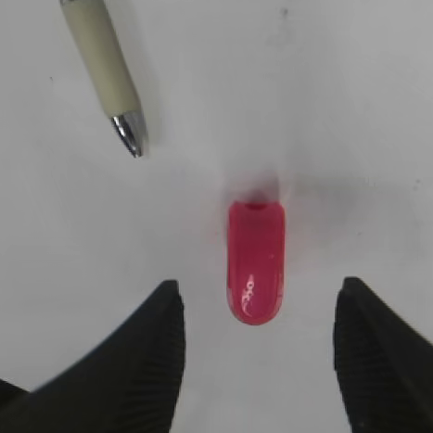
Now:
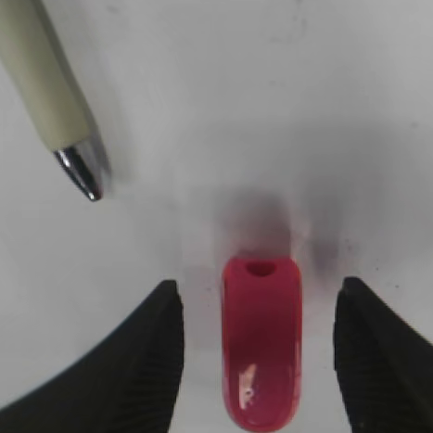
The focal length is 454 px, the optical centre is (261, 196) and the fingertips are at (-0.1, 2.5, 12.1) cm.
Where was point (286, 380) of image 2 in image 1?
[272, 283]
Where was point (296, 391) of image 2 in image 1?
[280, 291]
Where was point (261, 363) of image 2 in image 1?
[256, 272]
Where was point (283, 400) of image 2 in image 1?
[270, 297]
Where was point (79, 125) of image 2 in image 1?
[129, 101]
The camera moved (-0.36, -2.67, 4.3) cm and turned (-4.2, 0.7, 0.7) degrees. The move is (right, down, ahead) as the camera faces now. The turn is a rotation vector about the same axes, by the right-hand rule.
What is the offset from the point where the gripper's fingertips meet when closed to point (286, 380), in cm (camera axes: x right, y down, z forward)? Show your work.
In image 1: (272, 283)
Lens distortion: small
Corrected for the turn = (272, 283) rotated by (4.2, -0.7, -0.7) degrees = (267, 249)
Parallax in y = 249 - 380 = -131 px
Pixels from centre = 249 - 196 = 53 px
Depth = (focal length * move down - pixels from centre * move ahead) / parallax = (454 * (-2.67) - 53 * 4.3) / (-131) = (-1212.18 - 227.9) / (-131) = -1440.08 / (-131) = 11.0 cm
Right of the camera = (x - centre x) * depth / focal length = (286 - 261) * 11.0 / 454 = 0.6 cm
Down from the camera = (y - centre y) * depth / focal length = (380 - 196) * 11.0 / 454 = 4.5 cm
From the fingertips = (right, down, depth) - fingertips = (0.6, 4.5, 11.0) - (-0.1, 2.5, 12.1) = (0.7, 2.0, -1.1) cm
If I closed now, would that point be between the fingertips? maybe
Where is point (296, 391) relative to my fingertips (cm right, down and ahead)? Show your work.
In image 1: (280, 291)
Lens distortion: small
Corrected for the turn = (280, 291) rotated by (4.2, -0.7, -0.7) degrees = (275, 256)
Parallax in y = 256 - 391 = -135 px
Pixels from centre = 256 - 196 = 60 px
Depth = (focal length * move down - pixels from centre * move ahead) / parallax = (454 * (-2.67) - 60 * 4.3) / (-135) = (-1212.18 - 258) / (-135) = -1470.18 / (-135) = 10.9 cm
Right of the camera = (x - centre x) * depth / focal length = (296 - 261) * 10.9 / 454 = 0.8 cm
Down from the camera = (y - centre y) * depth / focal length = (391 - 196) * 10.9 / 454 = 4.7 cm
From the fingertips = (right, down, depth) - fingertips = (0.8, 4.7, 10.9) - (-0.1, 2.5, 12.1) = (0.9, 2.2, -1.2) cm
If I closed now, would that point be between the fingertips? maybe
